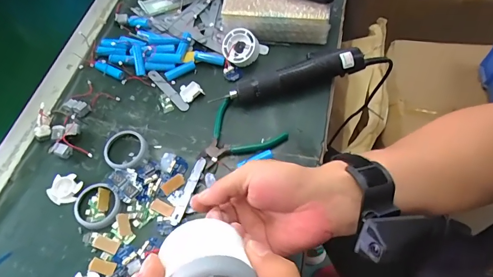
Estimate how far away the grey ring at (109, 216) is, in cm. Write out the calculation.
Edge pixels: (97, 183), (96, 230)
Real size ≈ 6.0 cm
Size in pixels = √((97 - 96)² + (230 - 183)²) = 47 px
Focal length ≈ 350 px
Distance = focal length × real size / size in pixels = 350 × 6.0 / 47 = 44.7 cm
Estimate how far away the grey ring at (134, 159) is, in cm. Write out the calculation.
Edge pixels: (103, 149), (147, 149)
Real size ≈ 6.1 cm
Size in pixels = 147 - 103 = 44 px
Distance = focal length × real size / size in pixels = 350 × 6.1 / 44 = 48.5 cm
